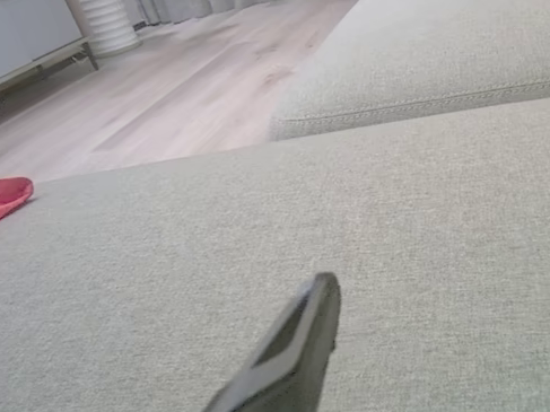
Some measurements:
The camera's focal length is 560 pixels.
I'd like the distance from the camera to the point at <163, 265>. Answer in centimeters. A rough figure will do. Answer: 32
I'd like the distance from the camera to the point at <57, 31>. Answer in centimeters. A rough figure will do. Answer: 305
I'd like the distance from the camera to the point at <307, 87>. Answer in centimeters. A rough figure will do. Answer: 69
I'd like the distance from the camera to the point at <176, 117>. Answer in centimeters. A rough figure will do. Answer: 206
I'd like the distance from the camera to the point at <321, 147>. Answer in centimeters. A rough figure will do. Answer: 42
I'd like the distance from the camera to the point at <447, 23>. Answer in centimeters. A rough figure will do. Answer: 68
